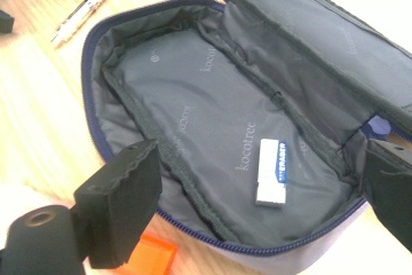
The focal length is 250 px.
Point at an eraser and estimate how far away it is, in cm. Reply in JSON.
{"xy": [271, 171], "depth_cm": 15.8}
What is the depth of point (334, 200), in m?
0.160
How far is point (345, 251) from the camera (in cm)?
15.6
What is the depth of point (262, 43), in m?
0.205
